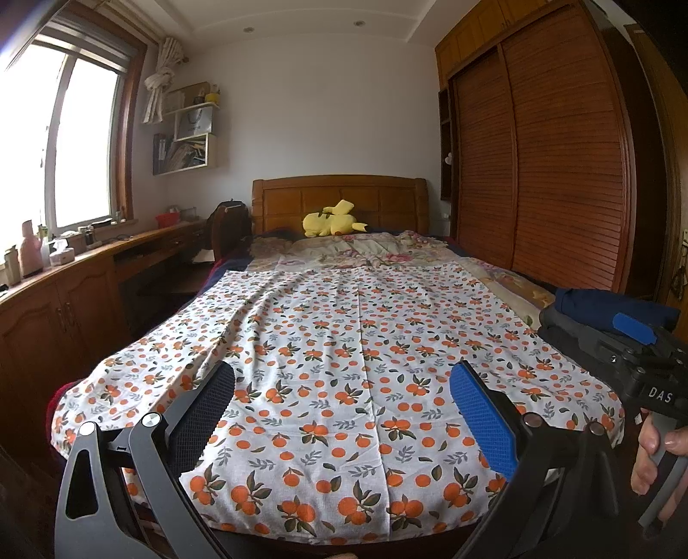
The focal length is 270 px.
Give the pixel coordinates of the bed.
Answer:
(340, 202)

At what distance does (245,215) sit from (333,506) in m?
1.901

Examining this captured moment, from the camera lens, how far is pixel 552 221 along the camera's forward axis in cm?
86.7

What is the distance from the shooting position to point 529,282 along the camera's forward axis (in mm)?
893

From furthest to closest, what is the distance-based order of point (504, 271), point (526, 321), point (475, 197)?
point (475, 197) > point (504, 271) > point (526, 321)

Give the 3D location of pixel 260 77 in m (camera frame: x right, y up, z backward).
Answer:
(-0.733, 1.918, -1.735)

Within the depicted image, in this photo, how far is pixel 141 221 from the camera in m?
1.609

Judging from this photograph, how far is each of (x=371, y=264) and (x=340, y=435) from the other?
1139 millimetres

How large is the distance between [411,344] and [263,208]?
181.1 centimetres

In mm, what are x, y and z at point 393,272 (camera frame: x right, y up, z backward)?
(245, 79, -1240)

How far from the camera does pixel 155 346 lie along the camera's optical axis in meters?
0.613

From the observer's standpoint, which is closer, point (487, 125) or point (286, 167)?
point (487, 125)

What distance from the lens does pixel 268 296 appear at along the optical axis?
36.82 inches

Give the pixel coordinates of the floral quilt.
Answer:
[366,252]

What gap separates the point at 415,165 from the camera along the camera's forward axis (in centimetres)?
211.4

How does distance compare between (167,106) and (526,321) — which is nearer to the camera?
(526,321)

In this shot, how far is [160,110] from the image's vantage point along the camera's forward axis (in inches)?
51.75

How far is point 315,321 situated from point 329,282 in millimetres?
371

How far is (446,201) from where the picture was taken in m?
2.210
